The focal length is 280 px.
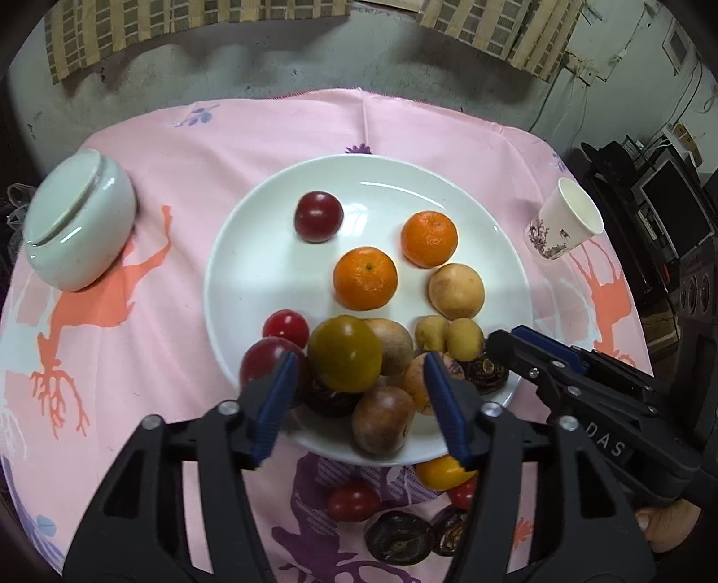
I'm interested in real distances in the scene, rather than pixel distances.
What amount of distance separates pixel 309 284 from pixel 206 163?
0.173 m

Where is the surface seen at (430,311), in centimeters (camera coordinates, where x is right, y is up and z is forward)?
(5.7, -2.1, 21.6)

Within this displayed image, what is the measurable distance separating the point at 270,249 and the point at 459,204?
180 millimetres

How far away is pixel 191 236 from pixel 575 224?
35.3 centimetres

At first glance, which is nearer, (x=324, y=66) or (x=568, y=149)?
(x=324, y=66)

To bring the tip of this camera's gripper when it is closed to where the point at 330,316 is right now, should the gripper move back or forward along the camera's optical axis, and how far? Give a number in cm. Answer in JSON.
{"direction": "forward", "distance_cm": 6.9}

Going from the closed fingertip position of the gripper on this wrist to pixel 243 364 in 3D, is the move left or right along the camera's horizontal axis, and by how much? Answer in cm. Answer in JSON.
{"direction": "left", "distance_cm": 5.9}

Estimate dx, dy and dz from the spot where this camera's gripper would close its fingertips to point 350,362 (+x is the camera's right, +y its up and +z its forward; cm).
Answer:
(-0.4, -0.1, -0.6)

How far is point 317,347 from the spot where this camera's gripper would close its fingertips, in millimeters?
20

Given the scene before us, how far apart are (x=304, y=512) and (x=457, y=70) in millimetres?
1019

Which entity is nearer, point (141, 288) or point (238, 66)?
point (141, 288)

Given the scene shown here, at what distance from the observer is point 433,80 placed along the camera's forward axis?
26.37 inches

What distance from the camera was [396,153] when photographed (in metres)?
0.285

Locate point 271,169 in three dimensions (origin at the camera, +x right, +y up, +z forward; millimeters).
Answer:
(-85, 112, 243)

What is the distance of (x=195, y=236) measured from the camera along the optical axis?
203 millimetres

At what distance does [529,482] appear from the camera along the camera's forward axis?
16.3 cm

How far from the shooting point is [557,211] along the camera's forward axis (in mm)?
218

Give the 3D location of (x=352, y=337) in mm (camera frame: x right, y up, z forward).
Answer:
(-3, -24, 128)

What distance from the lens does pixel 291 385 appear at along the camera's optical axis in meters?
0.103

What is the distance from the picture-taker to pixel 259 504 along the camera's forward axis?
131mm

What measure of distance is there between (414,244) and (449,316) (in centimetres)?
6.1

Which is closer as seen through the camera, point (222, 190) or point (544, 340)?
point (544, 340)

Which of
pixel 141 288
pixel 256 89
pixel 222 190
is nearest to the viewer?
pixel 141 288

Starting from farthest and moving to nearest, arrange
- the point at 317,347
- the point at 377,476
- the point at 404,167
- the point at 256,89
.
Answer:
the point at 256,89
the point at 404,167
the point at 377,476
the point at 317,347

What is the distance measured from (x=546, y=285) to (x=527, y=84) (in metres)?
0.881

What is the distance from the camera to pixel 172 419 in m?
0.142

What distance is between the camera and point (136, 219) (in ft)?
0.671
